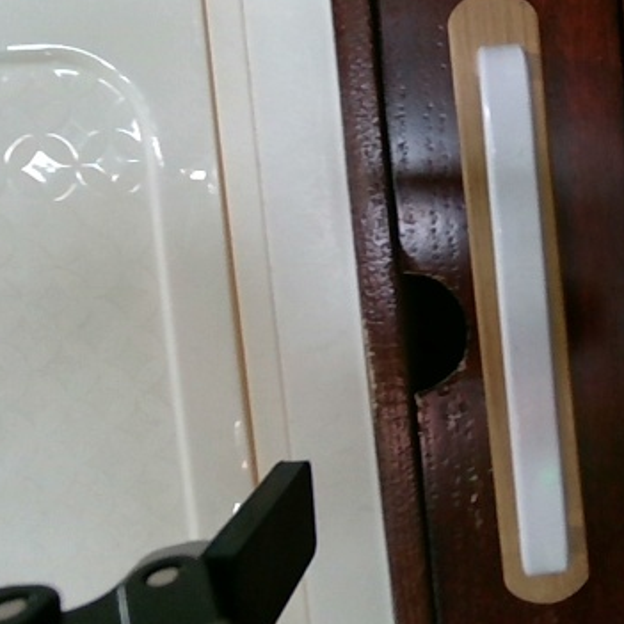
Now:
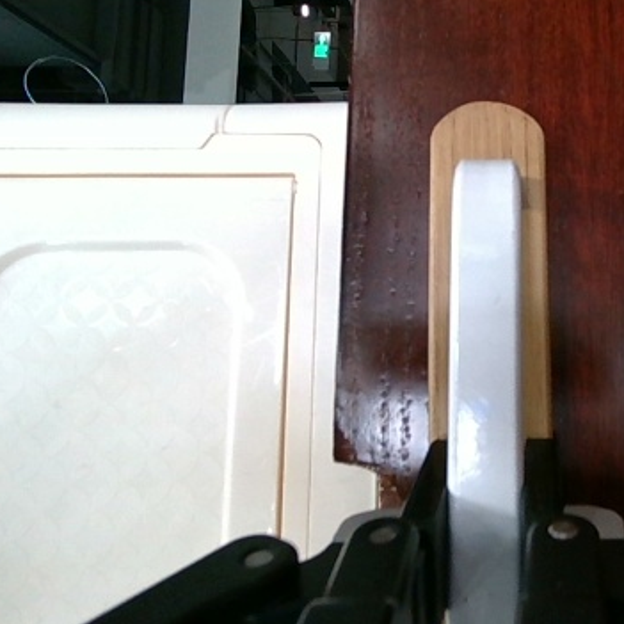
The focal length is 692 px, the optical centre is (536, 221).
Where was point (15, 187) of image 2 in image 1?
out of view
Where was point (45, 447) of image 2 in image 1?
out of view
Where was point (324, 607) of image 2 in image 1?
on the gripper
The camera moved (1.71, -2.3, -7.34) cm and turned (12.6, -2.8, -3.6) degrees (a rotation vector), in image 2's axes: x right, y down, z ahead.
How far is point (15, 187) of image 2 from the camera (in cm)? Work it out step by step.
Same point in image 1: out of view, so can't triangulate
Depth: about 30.9 cm
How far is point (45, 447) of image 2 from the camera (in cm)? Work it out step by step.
Same point in image 1: out of view, so can't triangulate
Depth: about 29.5 cm
